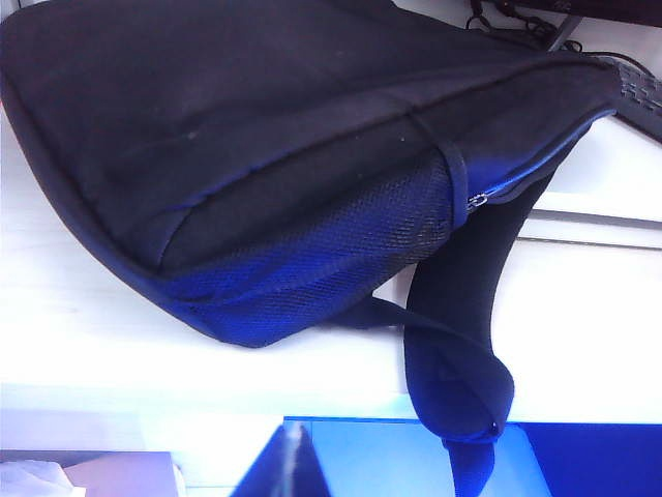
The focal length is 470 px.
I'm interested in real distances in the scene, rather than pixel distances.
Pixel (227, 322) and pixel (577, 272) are 295mm apart.
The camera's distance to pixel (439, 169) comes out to 257mm.
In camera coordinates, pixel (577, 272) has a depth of 394mm.
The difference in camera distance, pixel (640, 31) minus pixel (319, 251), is 464mm.
